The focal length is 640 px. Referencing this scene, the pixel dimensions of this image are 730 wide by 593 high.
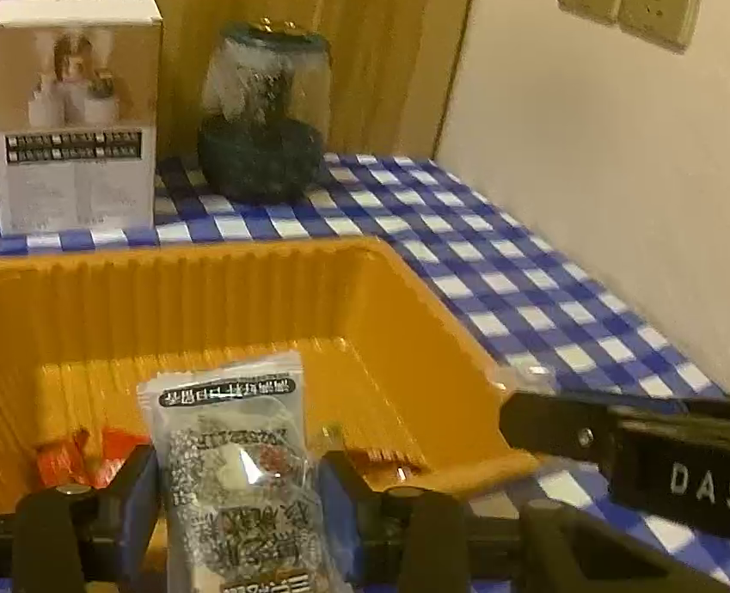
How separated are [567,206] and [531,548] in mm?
633

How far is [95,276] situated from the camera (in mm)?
359

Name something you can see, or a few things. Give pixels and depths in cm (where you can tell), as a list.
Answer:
- glass jar (264, 112)
- orange tray (2, 382)
- white box (74, 114): 44.7 cm
- speckled snack packet (238, 494): 14.2 cm

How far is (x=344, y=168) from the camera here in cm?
74.6

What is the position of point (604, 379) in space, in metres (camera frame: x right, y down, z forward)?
(0.195, 0.065, 0.490)

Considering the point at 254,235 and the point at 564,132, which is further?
the point at 564,132

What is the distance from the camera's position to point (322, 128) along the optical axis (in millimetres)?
598

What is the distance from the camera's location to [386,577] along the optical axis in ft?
0.318

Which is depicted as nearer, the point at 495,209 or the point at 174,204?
the point at 174,204

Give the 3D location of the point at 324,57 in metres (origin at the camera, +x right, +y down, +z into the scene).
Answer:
(-0.031, -0.220, 0.562)

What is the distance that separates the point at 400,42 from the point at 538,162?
216 mm

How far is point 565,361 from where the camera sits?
50.0 cm

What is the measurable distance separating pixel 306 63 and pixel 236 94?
7.0 centimetres

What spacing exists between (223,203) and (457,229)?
0.242 m

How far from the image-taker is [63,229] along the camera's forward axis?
19.53 inches

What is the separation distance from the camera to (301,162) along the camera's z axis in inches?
23.79

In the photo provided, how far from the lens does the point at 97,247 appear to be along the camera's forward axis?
1.603ft

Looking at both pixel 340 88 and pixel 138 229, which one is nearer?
pixel 138 229
